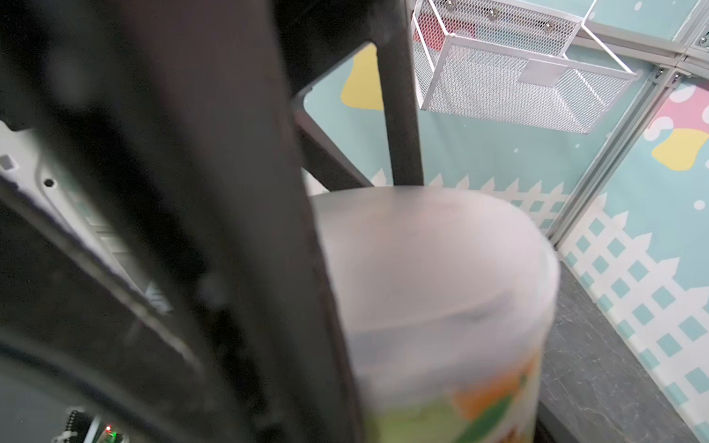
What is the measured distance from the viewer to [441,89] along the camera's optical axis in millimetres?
353

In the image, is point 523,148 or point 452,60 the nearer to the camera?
point 452,60

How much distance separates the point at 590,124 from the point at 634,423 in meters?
0.433

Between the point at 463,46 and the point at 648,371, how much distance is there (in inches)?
25.85

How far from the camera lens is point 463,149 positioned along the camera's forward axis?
1.919ft

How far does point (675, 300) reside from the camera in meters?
0.502

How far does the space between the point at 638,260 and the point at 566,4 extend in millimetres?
462

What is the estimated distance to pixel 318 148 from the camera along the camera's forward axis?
0.381 feet

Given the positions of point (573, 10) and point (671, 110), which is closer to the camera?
point (573, 10)

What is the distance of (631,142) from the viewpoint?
58.0 cm

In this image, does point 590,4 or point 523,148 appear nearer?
point 590,4

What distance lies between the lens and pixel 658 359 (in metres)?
0.524

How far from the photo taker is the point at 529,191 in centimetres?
66.8

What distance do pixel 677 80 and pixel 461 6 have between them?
436mm

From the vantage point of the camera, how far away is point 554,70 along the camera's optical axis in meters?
0.336

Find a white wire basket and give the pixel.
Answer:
[515,64]

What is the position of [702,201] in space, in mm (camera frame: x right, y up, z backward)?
(581, 31, -471)

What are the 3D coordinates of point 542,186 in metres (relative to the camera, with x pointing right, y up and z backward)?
(0.419, 0.073, -0.662)
